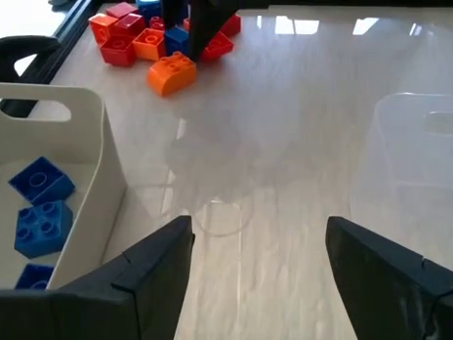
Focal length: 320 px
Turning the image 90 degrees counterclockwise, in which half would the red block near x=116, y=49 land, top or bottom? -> bottom
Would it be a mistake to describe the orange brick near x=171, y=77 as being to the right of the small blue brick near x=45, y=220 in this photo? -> no
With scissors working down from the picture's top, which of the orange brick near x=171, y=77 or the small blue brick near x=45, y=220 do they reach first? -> the orange brick
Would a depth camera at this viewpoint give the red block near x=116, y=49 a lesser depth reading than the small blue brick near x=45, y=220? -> no
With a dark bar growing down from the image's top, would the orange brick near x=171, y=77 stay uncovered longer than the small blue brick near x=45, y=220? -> no
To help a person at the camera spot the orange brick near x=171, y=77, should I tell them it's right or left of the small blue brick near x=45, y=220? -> right
